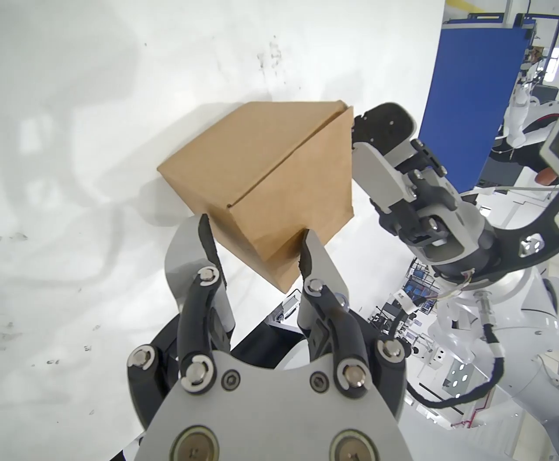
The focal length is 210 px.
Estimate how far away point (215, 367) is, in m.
0.060
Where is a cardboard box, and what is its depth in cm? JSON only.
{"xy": [268, 173], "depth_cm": 8.5}
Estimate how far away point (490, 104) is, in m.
0.654
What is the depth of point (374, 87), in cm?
24.8
